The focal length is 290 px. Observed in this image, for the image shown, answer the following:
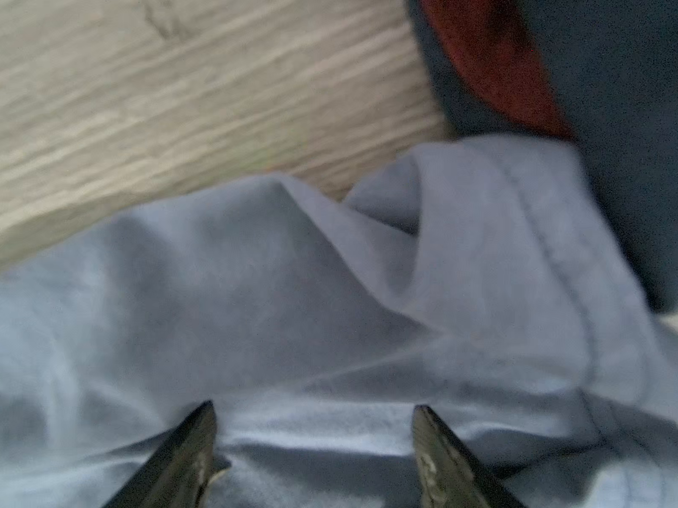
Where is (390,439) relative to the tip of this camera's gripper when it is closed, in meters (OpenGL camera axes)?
(0.022, -0.010, -0.007)

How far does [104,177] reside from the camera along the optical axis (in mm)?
76

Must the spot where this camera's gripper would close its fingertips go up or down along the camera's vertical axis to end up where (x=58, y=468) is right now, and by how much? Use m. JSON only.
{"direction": "down", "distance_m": 0.020}

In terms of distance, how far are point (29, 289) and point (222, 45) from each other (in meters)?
0.09

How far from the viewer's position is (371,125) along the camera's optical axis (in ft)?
0.25

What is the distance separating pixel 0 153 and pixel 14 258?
2.9cm

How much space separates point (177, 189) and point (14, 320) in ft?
0.21

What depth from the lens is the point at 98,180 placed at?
0.251 ft

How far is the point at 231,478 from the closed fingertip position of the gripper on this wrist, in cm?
4.3

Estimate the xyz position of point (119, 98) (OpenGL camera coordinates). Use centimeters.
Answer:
(-5.7, 3.8, -7.1)

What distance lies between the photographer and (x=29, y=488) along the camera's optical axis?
0.10m

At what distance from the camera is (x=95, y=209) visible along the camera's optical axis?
0.258 feet

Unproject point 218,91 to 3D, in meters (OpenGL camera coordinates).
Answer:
(-0.031, 0.039, -0.072)

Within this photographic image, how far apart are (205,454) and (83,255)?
0.07 metres

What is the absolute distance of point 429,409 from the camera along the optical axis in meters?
0.09

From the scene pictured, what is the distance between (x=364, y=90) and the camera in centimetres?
7.4

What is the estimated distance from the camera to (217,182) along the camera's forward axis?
7.9 centimetres

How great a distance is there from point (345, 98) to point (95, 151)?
0.07 metres

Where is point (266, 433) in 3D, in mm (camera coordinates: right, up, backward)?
(-26, -59, -99)

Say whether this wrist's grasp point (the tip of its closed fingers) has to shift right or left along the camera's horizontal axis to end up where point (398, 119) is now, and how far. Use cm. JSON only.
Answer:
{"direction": "right", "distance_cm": 2.0}

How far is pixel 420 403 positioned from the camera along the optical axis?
0.10 m

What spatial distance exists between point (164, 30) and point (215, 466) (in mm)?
126
